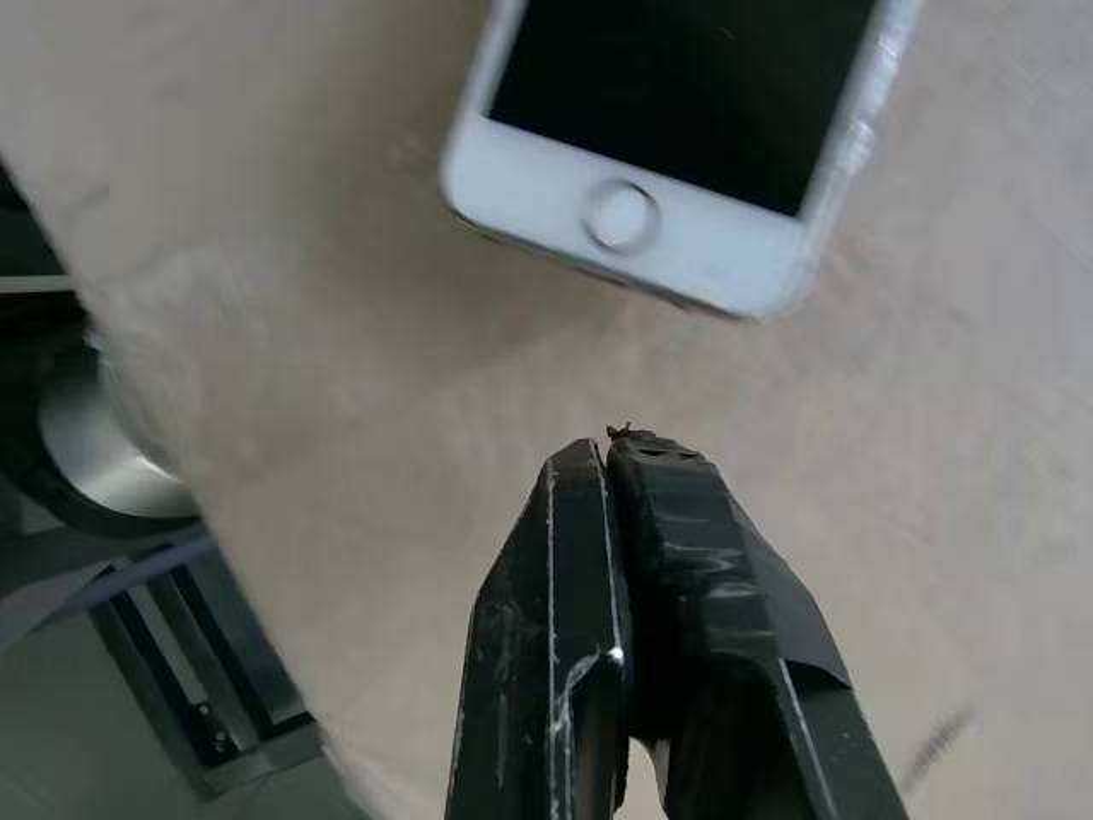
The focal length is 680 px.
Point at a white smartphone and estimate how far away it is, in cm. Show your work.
Pixel: (666, 144)
Edge pixels: (478, 49), (850, 170)
Apparent size = sqrt((850 - 478)^2 + (170 - 49)^2) = 391 px
Physical size: about 5.8 cm
Depth = focal length * physical size / apparent size = 680 * 5.8 / 391 = 10.1 cm
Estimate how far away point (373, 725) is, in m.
0.15
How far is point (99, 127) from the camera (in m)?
0.14
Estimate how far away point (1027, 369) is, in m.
0.12
